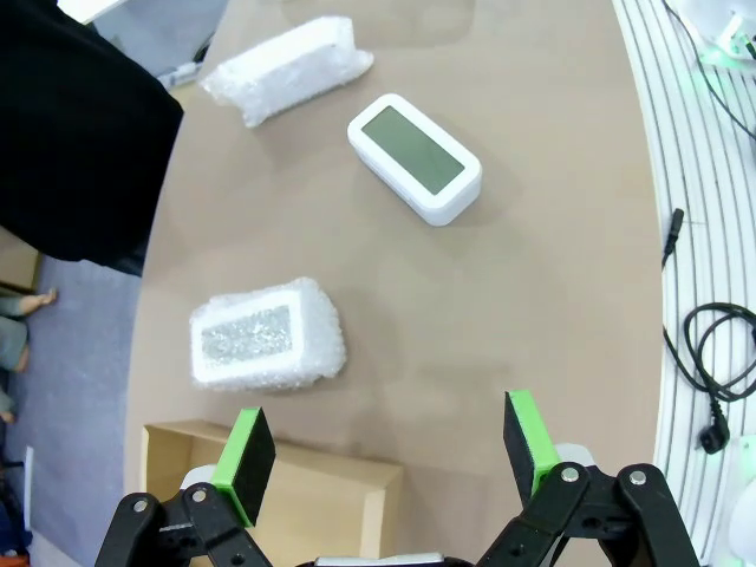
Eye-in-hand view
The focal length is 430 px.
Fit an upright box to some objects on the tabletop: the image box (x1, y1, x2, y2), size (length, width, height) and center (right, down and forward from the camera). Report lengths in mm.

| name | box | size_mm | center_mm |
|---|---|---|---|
| bubble-wrapped white device | [190, 278, 346, 390] | [153, 91, 73] | [-105, 55, 398] |
| white digital clock | [347, 93, 482, 226] | [141, 76, 46] | [37, -120, 414] |
| bubble-wrapped white device | [201, 17, 373, 128] | [180, 61, 84] | [-101, -244, 457] |

